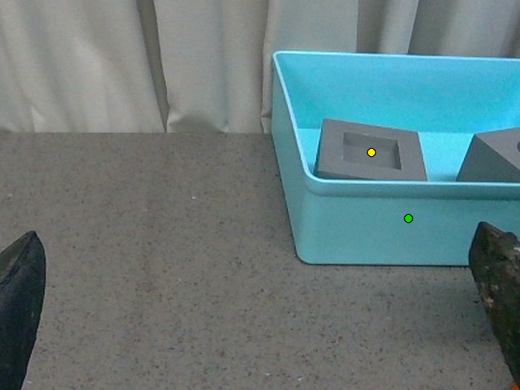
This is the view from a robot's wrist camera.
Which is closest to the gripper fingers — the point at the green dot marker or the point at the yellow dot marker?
the point at the green dot marker
